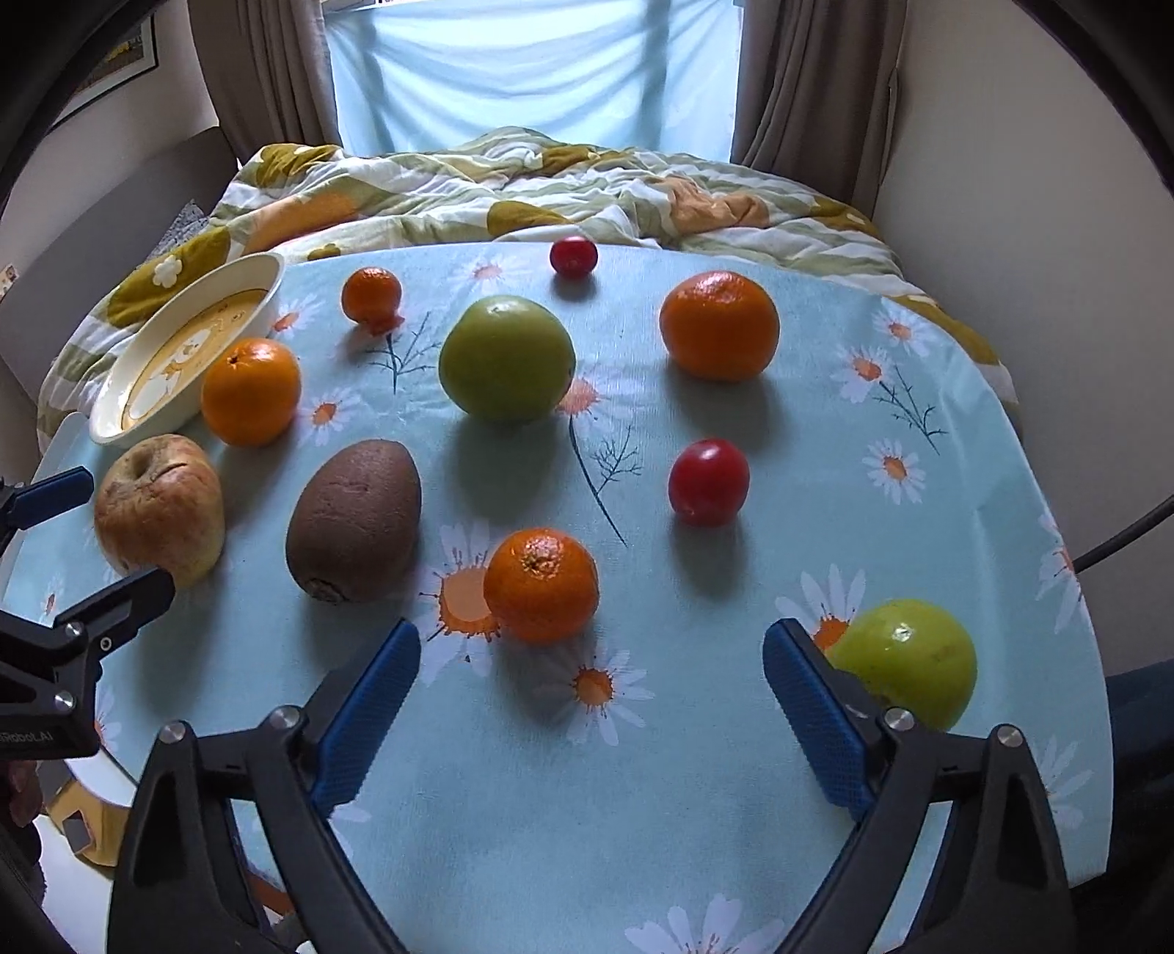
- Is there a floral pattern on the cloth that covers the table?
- Yes, the tablecloth is decorated with flowers.
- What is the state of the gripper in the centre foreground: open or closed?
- Open
- Can I get the width of the small mandarin at (541,584), in m?
- The breadth of the small mandarin at (541,584) is about 0.035 metres.
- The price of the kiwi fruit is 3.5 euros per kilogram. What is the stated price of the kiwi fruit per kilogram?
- The stated price of the kiwi fruit is 3.5 euros per kilogram.
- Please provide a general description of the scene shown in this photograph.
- Various round fruits and small red items resembling tomatoes are spread across a table covered with a light blue, daisy-patterned cloth, alongside a pale oval dish. Dark gripper jaws with blue pads extend into the foreground. Behind the table are a bed with patterned bedding and a window covered by a light blue cloth between two curtains.
